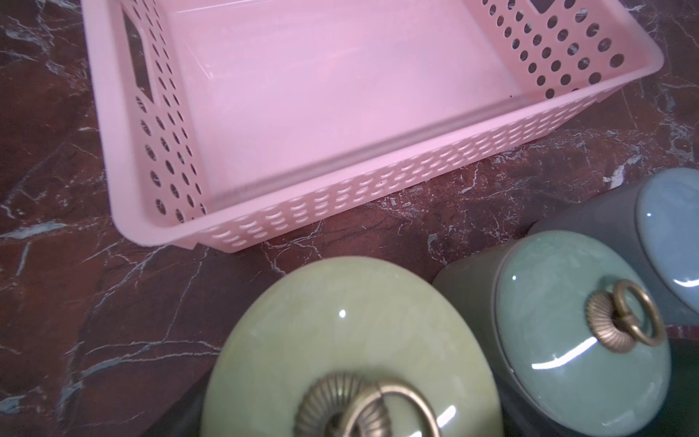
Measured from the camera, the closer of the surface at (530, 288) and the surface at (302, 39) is the surface at (530, 288).
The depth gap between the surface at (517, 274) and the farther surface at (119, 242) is 6.9 centimetres.
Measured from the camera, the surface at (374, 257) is 19.3 centimetres away.
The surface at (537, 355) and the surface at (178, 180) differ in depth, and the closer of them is the surface at (537, 355).
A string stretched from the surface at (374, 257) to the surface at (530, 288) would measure 10.5 centimetres.
